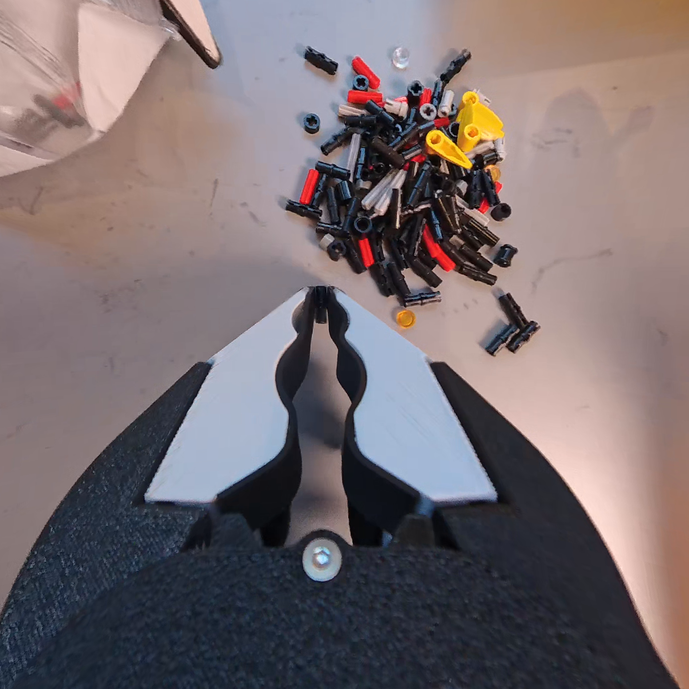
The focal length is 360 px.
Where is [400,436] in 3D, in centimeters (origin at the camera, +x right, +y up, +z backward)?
(1.1, -1.9, -7.7)

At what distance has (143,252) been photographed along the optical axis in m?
0.150

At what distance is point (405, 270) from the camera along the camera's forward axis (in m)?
0.160

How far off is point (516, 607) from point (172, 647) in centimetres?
4.4

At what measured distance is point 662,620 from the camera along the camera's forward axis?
16.4cm

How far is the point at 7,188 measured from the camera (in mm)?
145

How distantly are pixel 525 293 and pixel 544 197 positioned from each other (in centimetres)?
4.7

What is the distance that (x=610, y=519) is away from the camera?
0.538 feet

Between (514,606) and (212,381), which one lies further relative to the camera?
(212,381)

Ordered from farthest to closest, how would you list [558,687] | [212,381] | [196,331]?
[196,331]
[212,381]
[558,687]

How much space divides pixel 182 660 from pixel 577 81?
0.804 ft

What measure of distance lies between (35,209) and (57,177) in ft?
0.056

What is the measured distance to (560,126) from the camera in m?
0.170

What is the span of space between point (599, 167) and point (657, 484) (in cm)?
14.5

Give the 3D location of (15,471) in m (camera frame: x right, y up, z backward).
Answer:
(-0.135, -0.051, -0.142)

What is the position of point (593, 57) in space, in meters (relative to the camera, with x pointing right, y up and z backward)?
(0.119, 0.139, -0.172)

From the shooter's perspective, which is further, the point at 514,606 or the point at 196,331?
the point at 196,331

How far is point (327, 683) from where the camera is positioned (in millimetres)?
43

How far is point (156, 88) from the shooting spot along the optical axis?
0.153 m

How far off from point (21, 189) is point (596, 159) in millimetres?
261

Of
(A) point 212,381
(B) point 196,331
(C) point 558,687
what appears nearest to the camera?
(C) point 558,687

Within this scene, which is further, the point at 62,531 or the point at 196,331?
the point at 196,331

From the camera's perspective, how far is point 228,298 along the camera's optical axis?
0.502 feet
